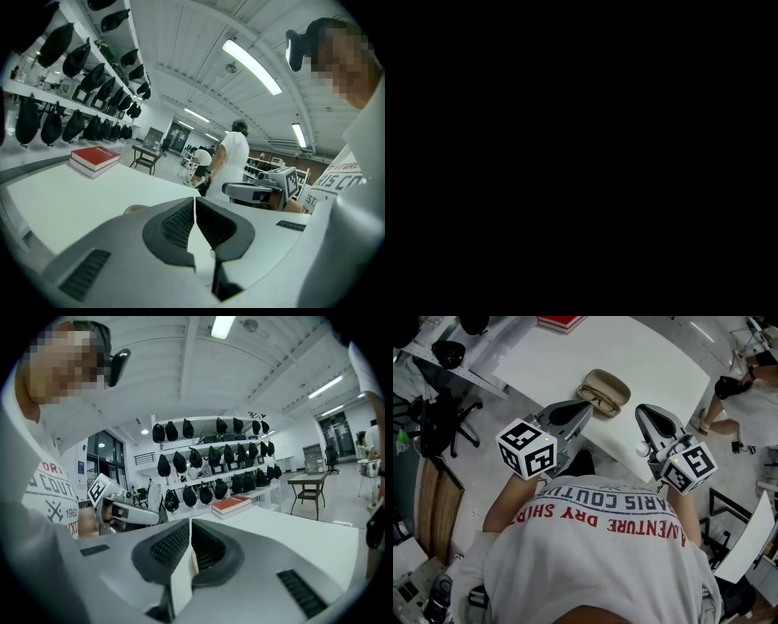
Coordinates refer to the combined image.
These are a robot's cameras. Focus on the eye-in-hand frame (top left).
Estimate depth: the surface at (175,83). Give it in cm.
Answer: The depth is 263 cm.
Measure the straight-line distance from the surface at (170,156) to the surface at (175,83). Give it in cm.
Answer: It's about 312 cm.
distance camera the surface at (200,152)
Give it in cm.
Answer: 259 cm, roughly.
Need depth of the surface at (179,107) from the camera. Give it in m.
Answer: That's 3.93 m.
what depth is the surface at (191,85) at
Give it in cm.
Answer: 219 cm from the camera.
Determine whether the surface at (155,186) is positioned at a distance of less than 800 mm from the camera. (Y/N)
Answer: Y
